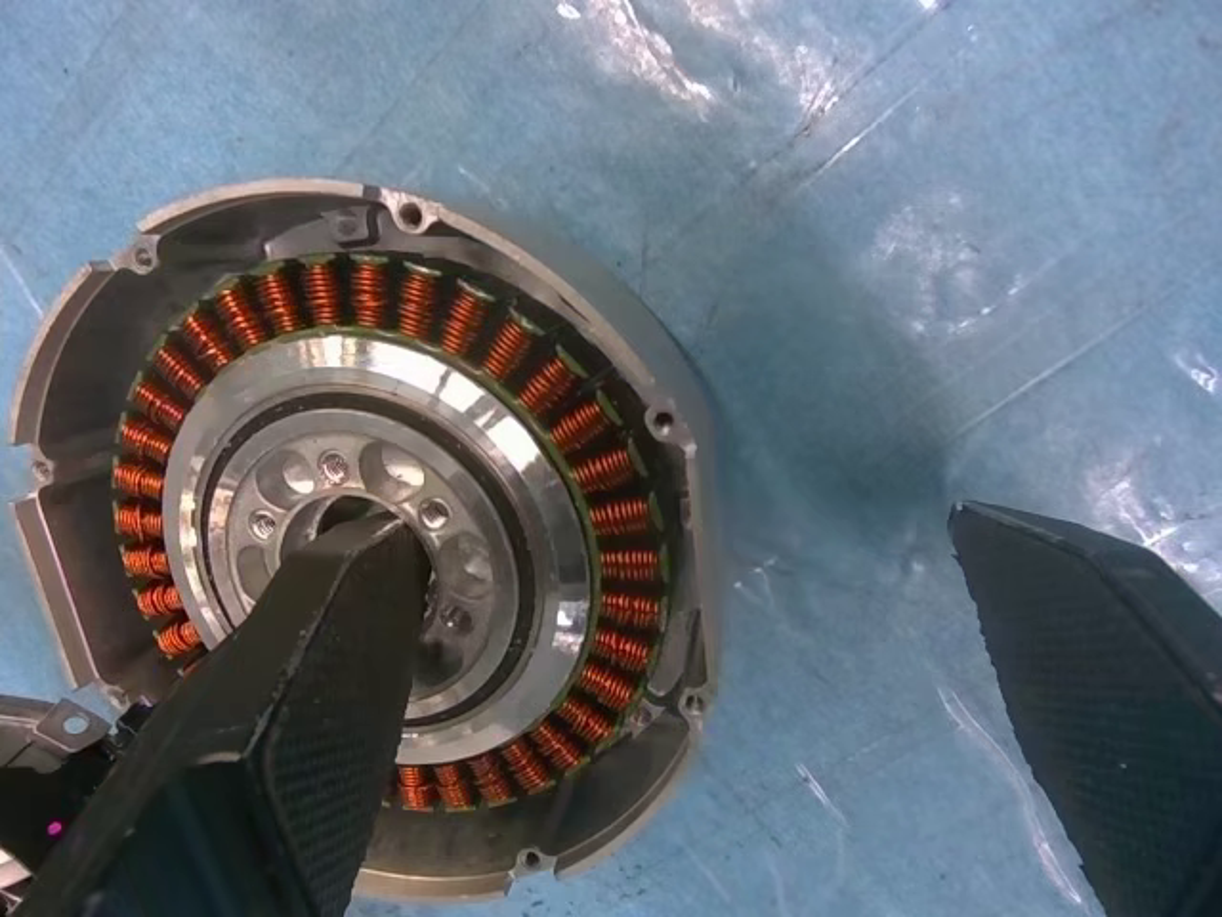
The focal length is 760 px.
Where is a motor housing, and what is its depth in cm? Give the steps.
Position in the image: (501, 541)
Edges: (71, 284), (698, 734)
Span in pixels = √((698 − 71)² + (734 − 284)²) = 772 px
Physical span ≈ 9.6 cm
Distance from the camera = focal length × physical span / span in pixels = 760 × 9.6 / 772 = 9.5 cm
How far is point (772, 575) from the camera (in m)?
0.12
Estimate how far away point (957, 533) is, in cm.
10.2
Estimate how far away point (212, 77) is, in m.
0.11
